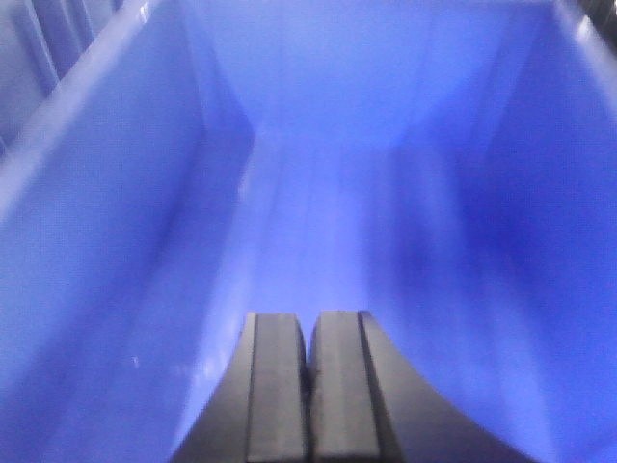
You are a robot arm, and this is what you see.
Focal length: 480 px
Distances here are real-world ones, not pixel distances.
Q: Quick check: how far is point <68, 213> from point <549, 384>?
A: Somewhere around 0.338 metres.
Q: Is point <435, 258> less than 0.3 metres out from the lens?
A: No.
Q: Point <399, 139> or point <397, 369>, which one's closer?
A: Point <397, 369>.
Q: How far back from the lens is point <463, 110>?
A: The depth is 0.485 metres.
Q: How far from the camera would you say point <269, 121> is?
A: Somewhere near 0.515 metres.
